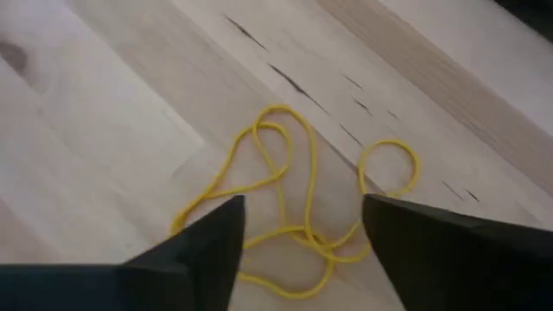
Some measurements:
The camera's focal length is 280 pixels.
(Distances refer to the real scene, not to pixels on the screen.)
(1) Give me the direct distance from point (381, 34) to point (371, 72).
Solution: about 3 cm
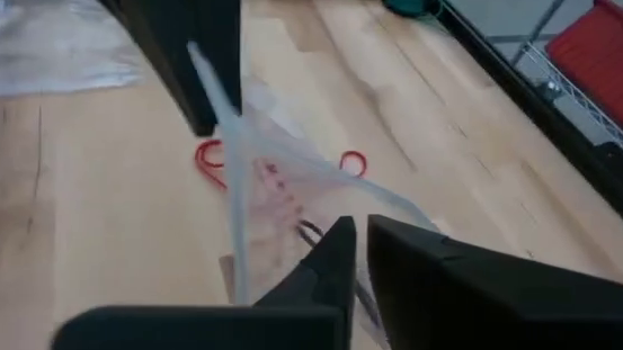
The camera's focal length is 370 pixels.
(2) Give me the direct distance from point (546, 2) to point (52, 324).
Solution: about 329 cm
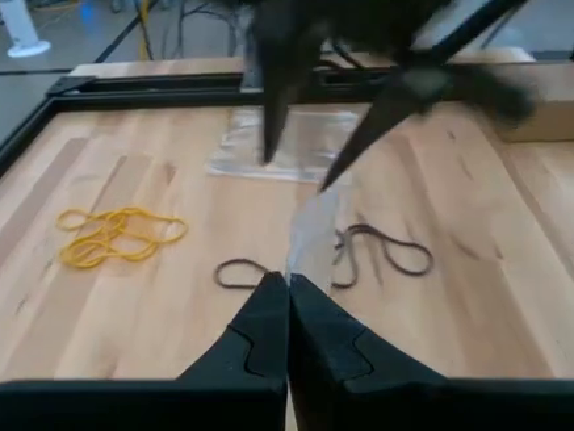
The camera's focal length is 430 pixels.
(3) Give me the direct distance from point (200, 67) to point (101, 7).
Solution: about 378 cm
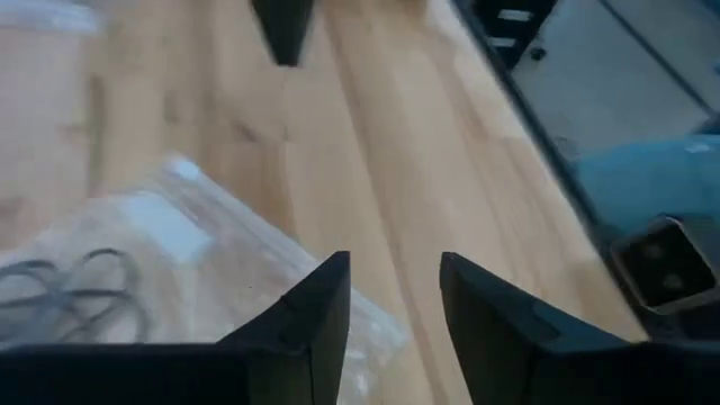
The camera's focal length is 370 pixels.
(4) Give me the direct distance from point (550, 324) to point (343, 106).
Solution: about 21 cm
